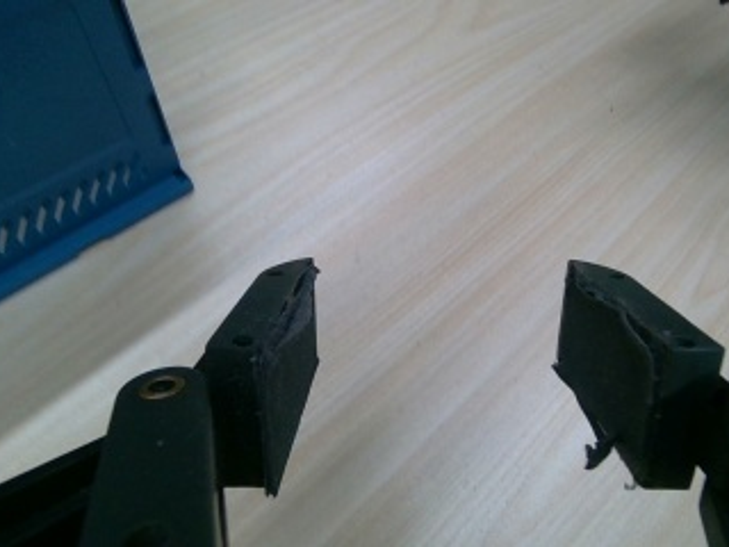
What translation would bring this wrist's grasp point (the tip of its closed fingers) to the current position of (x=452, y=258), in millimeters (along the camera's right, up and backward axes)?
(19, 14, -92)

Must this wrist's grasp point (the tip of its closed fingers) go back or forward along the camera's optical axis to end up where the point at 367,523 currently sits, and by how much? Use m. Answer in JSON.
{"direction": "forward", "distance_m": 0.046}

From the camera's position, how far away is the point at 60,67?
0.140 m

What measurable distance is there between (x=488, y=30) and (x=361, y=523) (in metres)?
0.253

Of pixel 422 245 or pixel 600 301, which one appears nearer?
pixel 600 301

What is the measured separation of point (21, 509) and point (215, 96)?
200 mm

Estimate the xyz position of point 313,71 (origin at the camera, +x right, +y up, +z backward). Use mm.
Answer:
(-25, 98, -243)

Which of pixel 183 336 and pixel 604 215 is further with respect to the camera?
pixel 604 215

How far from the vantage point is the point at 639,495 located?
0.557ft

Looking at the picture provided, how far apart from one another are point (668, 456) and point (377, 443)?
0.111 m

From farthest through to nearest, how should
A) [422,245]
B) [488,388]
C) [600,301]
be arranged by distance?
[422,245] > [488,388] > [600,301]

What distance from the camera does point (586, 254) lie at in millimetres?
213

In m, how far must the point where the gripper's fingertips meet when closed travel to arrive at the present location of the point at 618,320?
0.042

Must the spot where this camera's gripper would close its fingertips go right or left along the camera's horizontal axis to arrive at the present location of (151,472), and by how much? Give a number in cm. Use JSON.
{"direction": "left", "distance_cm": 4.1}

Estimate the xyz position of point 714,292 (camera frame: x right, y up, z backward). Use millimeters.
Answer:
(157, -9, -210)

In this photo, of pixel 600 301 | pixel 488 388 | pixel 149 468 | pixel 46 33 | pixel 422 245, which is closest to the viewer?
pixel 149 468

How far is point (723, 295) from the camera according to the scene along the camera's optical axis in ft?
0.690

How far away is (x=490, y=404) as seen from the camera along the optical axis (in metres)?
0.180

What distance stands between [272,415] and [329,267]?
4.85 inches

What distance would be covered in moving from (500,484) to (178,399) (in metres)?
0.135

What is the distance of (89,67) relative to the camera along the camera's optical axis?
146 mm

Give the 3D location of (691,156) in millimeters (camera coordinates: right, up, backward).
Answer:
(171, 62, -246)

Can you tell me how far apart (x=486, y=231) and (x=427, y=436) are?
0.091 metres

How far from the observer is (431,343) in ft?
0.617

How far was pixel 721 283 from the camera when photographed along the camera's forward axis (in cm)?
21.3

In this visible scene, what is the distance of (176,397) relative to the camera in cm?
6.9

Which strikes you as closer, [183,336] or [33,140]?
[33,140]
